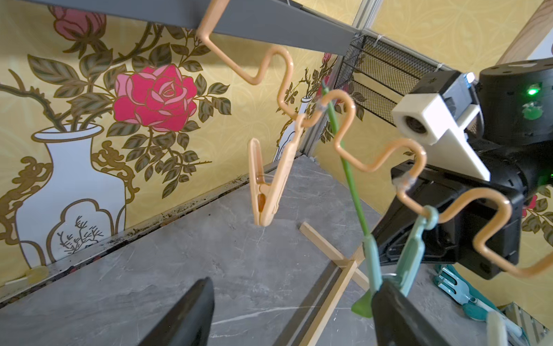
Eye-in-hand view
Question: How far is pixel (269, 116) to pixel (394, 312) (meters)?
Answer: Approx. 0.563 m

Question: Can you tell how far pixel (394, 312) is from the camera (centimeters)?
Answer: Approx. 7.6 cm

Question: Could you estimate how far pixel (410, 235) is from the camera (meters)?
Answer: Approx. 0.157 m

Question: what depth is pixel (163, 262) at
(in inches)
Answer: Approx. 16.6 in

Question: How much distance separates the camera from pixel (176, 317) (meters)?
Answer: Approx. 0.079 m

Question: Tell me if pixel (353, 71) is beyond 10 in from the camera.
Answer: Yes

